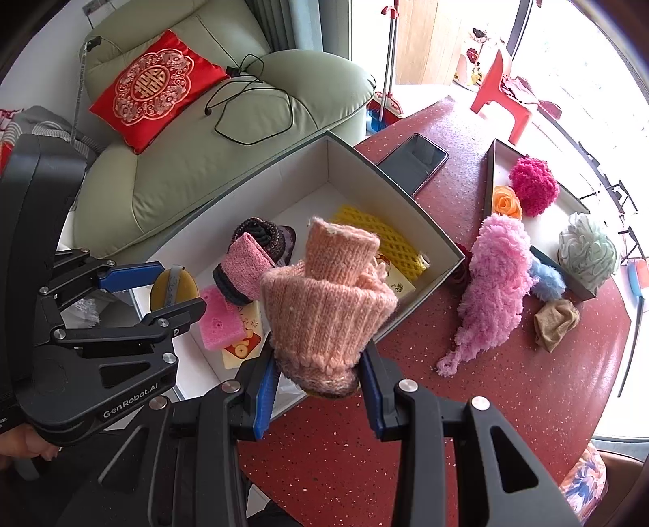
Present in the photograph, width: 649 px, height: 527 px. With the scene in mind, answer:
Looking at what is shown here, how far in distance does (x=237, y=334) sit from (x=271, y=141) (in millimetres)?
473

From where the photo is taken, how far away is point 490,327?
220mm

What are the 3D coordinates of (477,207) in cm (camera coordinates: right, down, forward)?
(24.4, -10.6, 31.6)

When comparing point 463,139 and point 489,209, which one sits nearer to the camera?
point 489,209

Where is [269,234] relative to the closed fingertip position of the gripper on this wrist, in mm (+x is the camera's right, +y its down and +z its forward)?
(-49, -78, 111)

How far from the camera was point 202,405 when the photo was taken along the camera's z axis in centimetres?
6.3

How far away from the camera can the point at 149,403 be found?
2.38 inches

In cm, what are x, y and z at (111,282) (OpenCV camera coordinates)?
(-14.0, 0.4, 12.5)

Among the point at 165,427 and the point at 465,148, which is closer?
the point at 165,427

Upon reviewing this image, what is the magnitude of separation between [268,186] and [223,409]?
24.4 centimetres

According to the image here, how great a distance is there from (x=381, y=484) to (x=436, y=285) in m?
0.248

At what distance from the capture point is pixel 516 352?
0.250m

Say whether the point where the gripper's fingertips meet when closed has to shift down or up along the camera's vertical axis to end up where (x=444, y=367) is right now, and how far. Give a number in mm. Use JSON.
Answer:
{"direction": "down", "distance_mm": 69}

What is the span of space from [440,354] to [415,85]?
5.656 ft

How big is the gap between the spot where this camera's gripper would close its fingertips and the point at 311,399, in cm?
16.2

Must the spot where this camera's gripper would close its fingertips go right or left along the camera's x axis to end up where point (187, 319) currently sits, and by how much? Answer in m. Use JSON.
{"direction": "left", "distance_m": 0.082}

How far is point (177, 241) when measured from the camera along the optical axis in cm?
22.8

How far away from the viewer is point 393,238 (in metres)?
0.268

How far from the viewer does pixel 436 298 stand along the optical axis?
0.280 meters

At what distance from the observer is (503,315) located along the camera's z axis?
0.693ft

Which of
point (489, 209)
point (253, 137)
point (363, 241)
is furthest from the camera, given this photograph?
point (253, 137)

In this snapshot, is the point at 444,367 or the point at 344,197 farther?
the point at 344,197

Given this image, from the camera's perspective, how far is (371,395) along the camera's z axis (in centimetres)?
7.6

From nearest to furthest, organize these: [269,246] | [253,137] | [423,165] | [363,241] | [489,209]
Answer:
[363,241] < [269,246] < [489,209] < [423,165] < [253,137]

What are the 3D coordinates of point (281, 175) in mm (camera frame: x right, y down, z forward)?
(-41, -112, 261)

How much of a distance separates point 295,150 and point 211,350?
0.746ft

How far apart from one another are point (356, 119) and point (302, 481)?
2.579 feet
